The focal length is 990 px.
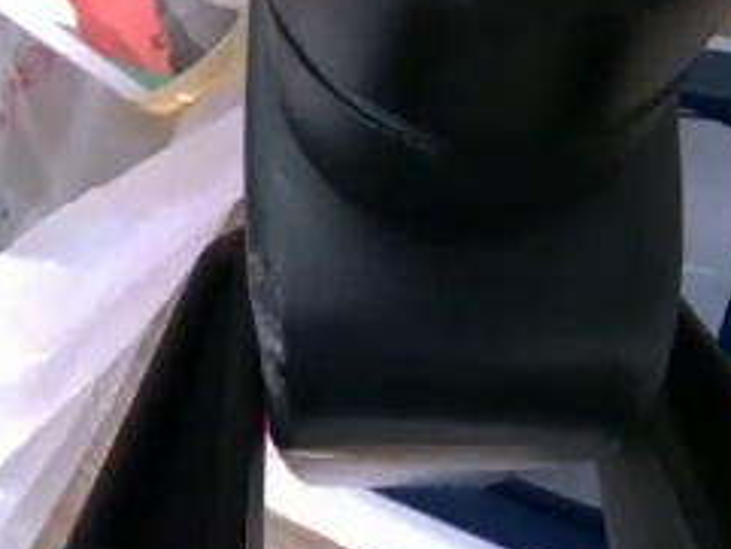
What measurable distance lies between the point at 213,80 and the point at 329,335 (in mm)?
237

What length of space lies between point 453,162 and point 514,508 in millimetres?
99

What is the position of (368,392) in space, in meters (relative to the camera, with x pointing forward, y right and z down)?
(0.089, 0.000, 0.011)

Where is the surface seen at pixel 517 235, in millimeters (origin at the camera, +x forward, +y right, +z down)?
(84, 13, -3)

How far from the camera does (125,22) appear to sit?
11.23 inches

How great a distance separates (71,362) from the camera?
259mm

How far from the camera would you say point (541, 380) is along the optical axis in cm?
8.8

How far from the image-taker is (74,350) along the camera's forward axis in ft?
0.835

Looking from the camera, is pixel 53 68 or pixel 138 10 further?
pixel 53 68

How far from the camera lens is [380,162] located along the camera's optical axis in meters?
0.075

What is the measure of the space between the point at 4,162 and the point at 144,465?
287mm

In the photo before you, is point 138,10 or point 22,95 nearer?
point 138,10

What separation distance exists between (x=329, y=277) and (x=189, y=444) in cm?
2.2

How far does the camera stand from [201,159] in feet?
0.769

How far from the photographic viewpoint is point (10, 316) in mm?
218

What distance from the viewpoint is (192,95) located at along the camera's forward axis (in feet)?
1.020

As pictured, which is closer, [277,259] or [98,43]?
[277,259]

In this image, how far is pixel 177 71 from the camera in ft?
0.995

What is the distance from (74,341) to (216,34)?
0.107 m

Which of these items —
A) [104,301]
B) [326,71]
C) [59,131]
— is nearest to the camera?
[326,71]

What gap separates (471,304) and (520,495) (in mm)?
81

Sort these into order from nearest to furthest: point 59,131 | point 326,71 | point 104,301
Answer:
point 326,71 < point 104,301 < point 59,131

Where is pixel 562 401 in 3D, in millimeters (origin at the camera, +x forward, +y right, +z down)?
(89, 17, 11)
